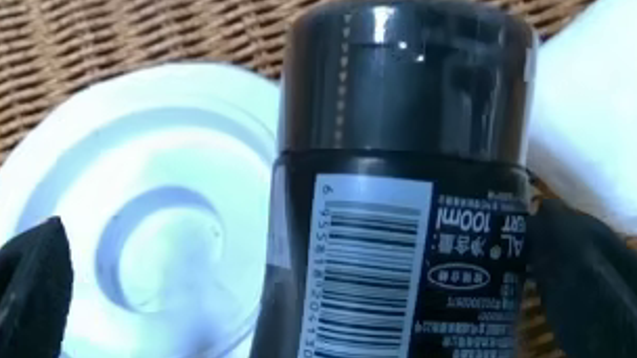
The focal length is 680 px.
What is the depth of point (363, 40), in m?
0.114
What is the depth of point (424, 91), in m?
0.111
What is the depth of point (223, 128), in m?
0.175
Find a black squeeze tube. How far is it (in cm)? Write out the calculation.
Position in the image: (409, 65)
Edges: (261, 306), (517, 316)
Span in pixels = √((517 - 261)² + (316 - 306)²) = 256 px
Physical span ≈ 4.5 cm
Depth = focal length · physical span / span in pixels = 680 · 4.5 / 256 = 12.0 cm
